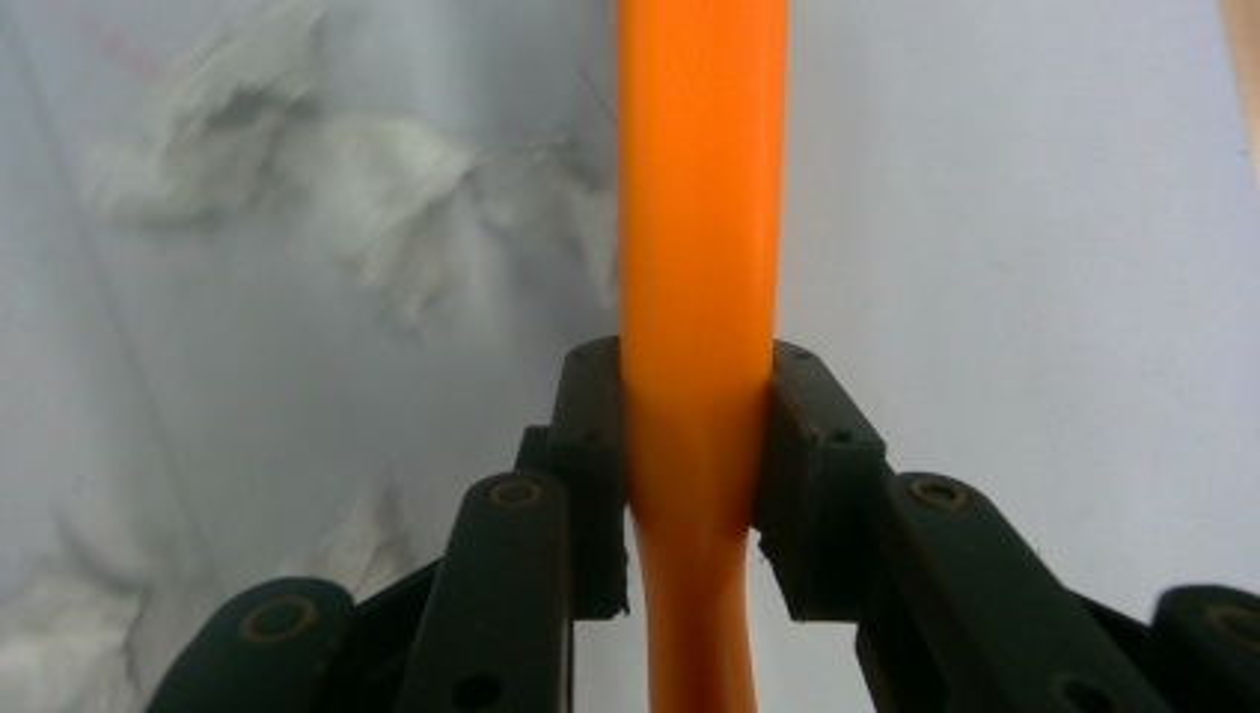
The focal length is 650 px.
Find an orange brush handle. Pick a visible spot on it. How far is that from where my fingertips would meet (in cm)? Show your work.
Where the fingertips would meet: at (680, 393), depth ≈ 11.2 cm
Orange brush handle: at (702, 46), depth ≈ 7.8 cm
Forward = object depth - fingertip depth = 7.8 - 11.2 = -3.4 cm
Right of the fingertips ≈ 0.0 cm
Down from the fingertips ≈ -4.4 cm
Distance = sqrt(forward^2 + right^2 + down^2) = sqrt((-3.4)^2 + 0.0^2 + (-4.4)^2) = 5.6 cm
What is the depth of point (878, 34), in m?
0.167
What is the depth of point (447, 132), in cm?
14.7
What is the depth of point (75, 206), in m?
0.134
